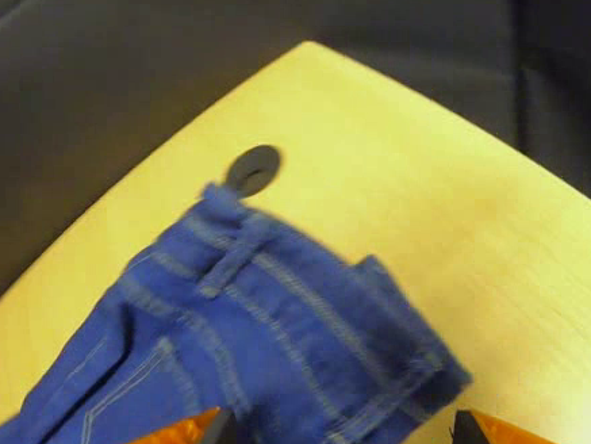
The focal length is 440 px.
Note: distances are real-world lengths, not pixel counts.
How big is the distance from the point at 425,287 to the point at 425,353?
46mm

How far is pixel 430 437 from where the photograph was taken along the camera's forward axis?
18.5cm

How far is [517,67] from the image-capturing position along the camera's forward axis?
394 millimetres

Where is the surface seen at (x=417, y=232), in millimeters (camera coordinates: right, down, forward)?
(74, 7, 256)

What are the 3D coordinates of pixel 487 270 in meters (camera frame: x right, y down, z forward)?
(0.109, 0.030, 0.227)

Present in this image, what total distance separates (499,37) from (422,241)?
29.4cm

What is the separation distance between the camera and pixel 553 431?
163 millimetres

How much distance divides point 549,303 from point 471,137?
140 millimetres

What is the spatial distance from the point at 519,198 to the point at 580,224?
0.143ft

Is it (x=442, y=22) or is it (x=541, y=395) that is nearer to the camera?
(x=541, y=395)

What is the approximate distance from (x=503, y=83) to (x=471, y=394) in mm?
376

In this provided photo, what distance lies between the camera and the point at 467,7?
344 mm

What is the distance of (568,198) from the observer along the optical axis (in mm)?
232

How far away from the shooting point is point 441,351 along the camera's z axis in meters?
0.202

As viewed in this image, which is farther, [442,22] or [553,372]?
[442,22]

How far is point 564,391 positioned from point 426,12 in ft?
1.170

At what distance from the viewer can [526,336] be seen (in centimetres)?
19.8

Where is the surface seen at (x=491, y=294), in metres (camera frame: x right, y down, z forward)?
(0.108, 0.045, 0.219)

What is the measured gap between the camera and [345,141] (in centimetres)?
30.4

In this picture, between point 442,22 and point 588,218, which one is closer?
point 588,218

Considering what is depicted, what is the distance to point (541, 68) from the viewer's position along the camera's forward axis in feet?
1.211
